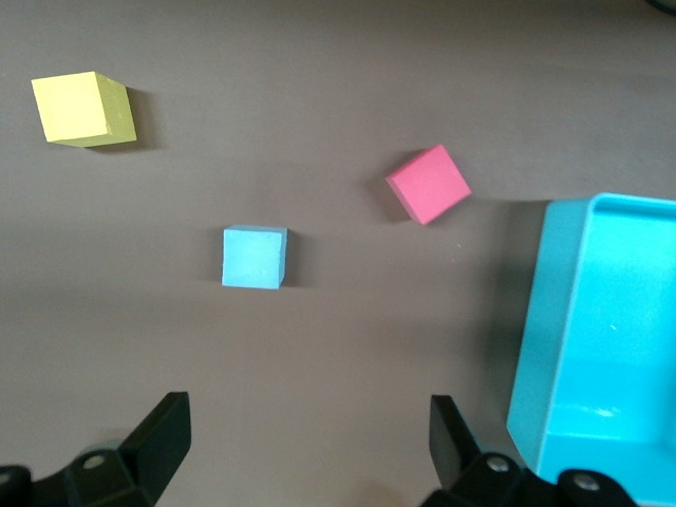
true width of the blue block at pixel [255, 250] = 63 mm
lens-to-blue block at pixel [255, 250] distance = 430 mm
